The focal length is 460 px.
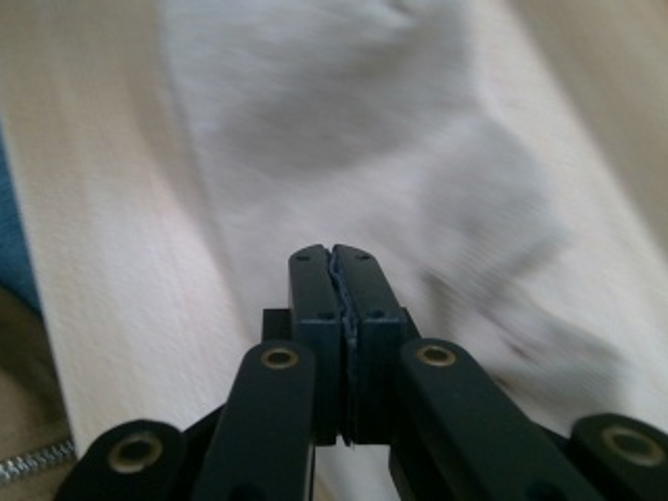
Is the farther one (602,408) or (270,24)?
(270,24)

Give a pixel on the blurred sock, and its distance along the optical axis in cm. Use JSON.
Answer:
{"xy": [339, 134], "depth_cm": 14.2}

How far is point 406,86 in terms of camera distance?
0.146 metres

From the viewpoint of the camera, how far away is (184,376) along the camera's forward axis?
0.410ft

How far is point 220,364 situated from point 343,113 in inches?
3.34

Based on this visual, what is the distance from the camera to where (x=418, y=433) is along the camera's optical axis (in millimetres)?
62

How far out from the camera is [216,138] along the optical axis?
0.464ft

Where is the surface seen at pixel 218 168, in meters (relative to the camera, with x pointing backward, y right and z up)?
(-0.139, -0.036, 0.026)

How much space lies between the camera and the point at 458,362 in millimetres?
63

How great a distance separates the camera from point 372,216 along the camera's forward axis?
13.6cm

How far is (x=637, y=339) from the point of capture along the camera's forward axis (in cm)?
12.9

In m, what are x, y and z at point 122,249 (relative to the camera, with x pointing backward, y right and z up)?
(-0.133, -0.065, 0.000)

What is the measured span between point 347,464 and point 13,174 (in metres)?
0.137

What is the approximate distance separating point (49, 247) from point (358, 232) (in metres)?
0.095

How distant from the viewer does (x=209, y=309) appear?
0.424 feet

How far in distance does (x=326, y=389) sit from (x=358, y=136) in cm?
9.4
